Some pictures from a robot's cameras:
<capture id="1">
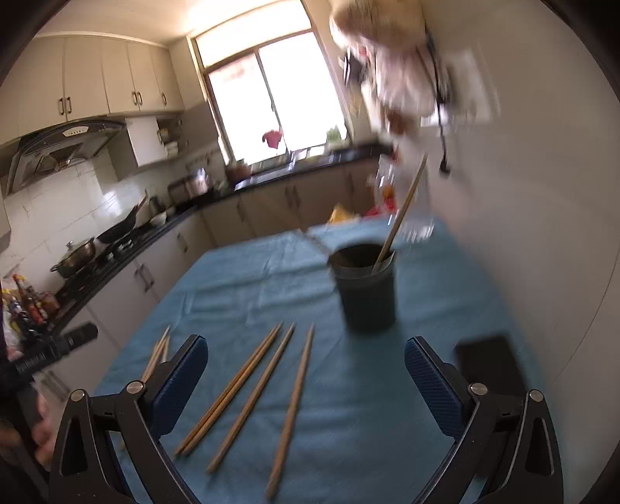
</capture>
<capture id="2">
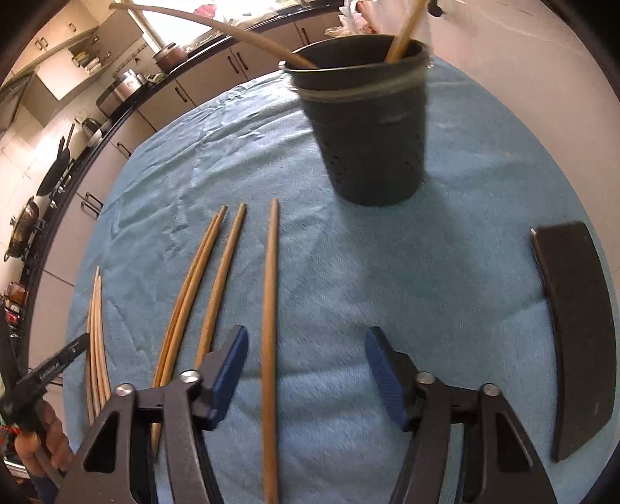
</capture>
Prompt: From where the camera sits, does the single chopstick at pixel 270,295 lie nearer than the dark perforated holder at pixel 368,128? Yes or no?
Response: No

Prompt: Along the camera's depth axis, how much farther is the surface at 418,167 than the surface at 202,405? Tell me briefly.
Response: Roughly 68 mm farther from the camera.

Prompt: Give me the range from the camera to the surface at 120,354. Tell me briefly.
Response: Roughly 178 mm from the viewpoint.

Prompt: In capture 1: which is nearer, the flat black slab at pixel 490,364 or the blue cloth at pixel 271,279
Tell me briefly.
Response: The flat black slab.

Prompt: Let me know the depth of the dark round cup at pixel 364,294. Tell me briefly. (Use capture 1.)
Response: About 258 mm from the camera.

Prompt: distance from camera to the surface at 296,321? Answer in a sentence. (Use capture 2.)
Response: I'd say 140 mm.

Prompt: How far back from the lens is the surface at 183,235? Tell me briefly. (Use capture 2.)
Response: 207 mm.

